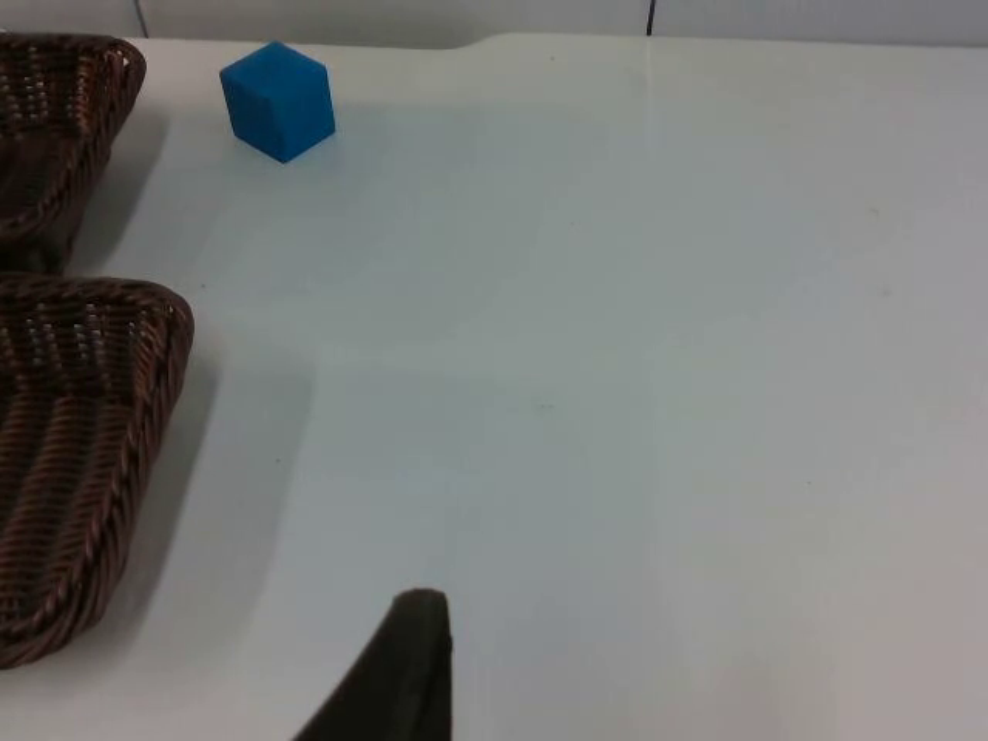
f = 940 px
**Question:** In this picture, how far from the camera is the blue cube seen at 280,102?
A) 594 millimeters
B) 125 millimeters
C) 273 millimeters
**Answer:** A

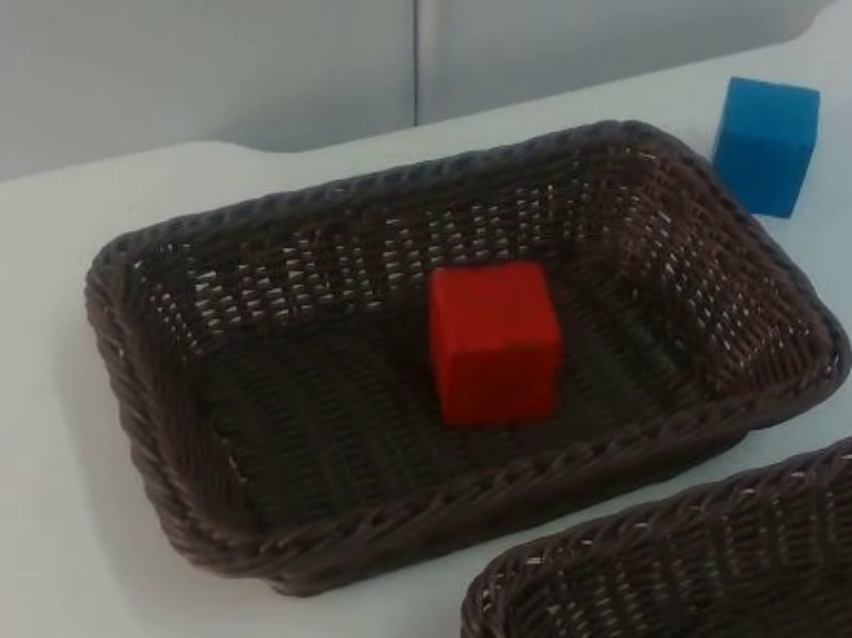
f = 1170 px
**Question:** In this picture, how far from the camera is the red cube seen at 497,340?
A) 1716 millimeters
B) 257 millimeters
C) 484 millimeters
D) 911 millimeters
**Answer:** C

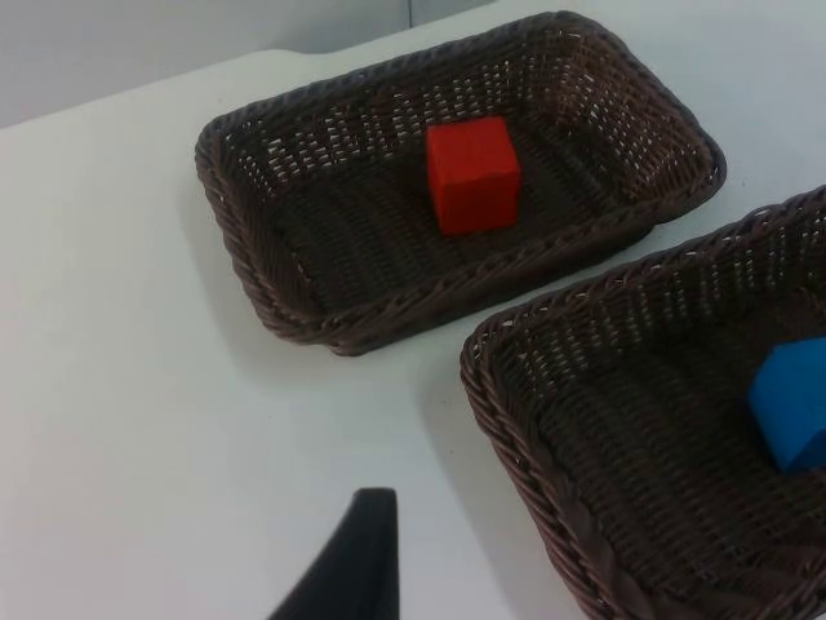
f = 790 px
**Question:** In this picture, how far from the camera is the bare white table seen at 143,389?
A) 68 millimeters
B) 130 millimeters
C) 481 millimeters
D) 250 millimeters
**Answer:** C

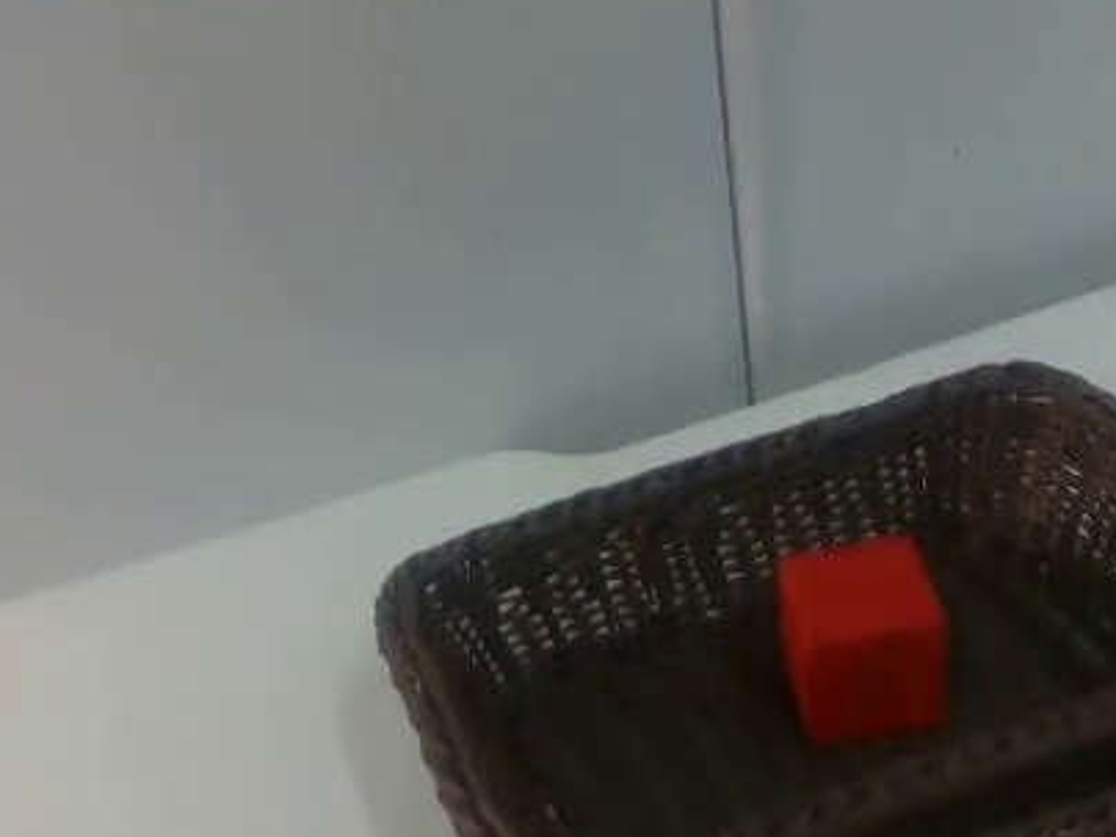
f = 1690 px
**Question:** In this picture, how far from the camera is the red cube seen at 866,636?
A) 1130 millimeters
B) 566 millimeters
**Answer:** B

